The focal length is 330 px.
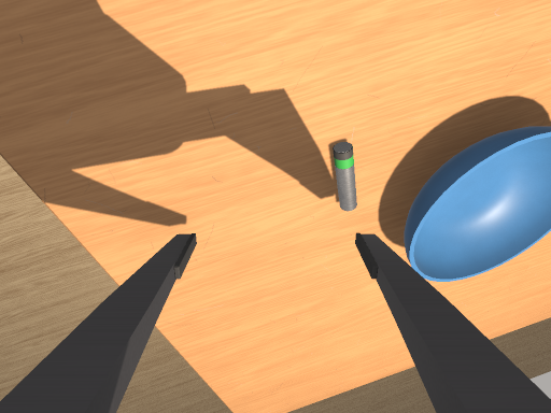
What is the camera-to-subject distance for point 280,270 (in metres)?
0.240

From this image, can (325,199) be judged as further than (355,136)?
Yes

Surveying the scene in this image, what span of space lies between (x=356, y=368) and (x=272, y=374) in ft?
0.367

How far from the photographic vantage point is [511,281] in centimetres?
35.2

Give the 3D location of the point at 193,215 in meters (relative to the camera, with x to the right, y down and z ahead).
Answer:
(-0.046, 0.005, 0.188)

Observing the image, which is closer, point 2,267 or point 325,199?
point 325,199

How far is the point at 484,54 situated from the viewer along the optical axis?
169 millimetres

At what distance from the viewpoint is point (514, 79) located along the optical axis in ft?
0.604

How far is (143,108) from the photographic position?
0.144 metres

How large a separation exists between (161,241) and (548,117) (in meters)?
0.250

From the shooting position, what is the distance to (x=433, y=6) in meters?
0.148

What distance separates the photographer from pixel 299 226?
216 millimetres

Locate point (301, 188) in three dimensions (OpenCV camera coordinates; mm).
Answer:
(15, -10, 196)

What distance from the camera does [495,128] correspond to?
0.205 metres

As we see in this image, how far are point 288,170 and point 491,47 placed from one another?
0.118 m

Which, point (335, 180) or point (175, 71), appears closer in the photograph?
point (175, 71)

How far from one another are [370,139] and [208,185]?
93 millimetres

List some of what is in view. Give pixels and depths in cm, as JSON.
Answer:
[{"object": "bowl", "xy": [482, 207], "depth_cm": 24.7}, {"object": "battery", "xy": [345, 175], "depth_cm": 18.4}]
